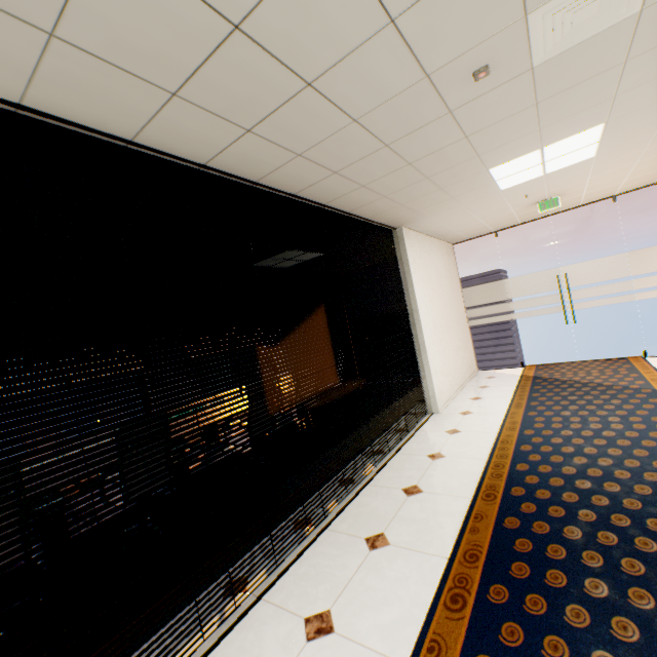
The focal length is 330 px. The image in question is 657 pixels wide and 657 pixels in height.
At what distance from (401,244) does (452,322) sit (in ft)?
7.43

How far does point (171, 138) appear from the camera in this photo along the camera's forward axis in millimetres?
2014

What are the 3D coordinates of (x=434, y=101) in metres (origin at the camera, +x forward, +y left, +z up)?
(2.17, -0.70, 1.50)

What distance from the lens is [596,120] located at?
2.91m

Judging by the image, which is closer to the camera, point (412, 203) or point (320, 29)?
point (320, 29)

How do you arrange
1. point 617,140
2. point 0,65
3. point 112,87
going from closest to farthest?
point 0,65 → point 112,87 → point 617,140

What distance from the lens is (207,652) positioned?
187 cm

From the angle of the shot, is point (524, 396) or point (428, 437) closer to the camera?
point (428, 437)

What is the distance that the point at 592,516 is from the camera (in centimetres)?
230

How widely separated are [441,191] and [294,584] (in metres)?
4.11

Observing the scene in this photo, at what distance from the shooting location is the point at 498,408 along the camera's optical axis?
489 cm

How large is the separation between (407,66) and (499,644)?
301 centimetres

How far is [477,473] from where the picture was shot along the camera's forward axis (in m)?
3.18

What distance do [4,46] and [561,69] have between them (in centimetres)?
293

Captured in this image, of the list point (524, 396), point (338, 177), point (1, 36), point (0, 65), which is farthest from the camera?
point (524, 396)

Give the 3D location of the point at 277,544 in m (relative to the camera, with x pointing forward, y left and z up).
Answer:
(2.71, 0.42, -1.79)

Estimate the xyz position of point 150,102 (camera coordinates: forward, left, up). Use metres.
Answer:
(1.70, 0.92, 1.17)

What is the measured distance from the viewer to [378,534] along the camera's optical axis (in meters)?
2.59

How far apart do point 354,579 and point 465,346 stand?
5837mm

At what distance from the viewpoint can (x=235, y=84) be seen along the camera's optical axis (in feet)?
5.58

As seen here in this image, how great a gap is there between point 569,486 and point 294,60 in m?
3.55

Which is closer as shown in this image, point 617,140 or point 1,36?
point 1,36

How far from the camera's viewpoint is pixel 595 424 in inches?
146
